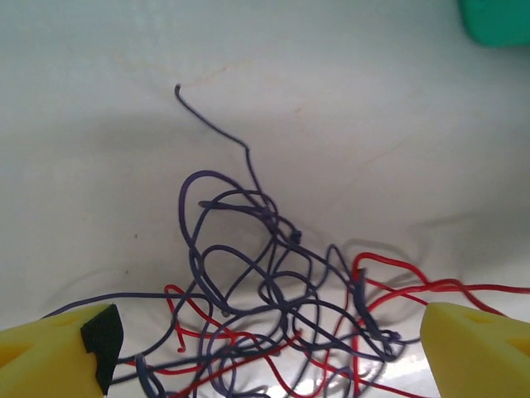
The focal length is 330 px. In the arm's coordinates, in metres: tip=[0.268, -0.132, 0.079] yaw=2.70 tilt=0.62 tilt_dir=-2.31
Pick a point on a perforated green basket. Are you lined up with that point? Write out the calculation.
Perforated green basket: pixel (495, 22)
Spot straight below the gripper: (244, 290)
Offset right in the image ≈ 0.131 m
Offset up in the image ≈ 0.135 m
Image right, in the arm's axes = (cos(yaw), sin(yaw)) = (cos(2.70), sin(2.70)) = (-0.904, 0.427)
Image up, in the arm's axes = (-sin(yaw), cos(yaw)) = (-0.427, -0.904)
Move = offset right · image right + offset up · image up = 0.131 · (-0.904, 0.427) + 0.135 · (-0.427, -0.904) = (-0.176, -0.066) m
Goal = tip + move = (0.268, -0.132) + (-0.176, -0.066) = (0.092, -0.198) m
Length of the move = √((-0.176)² + (-0.066)²) = 0.188 m
Lined up (within 0.02 m)? 0.188 ≥ 0.02, so no
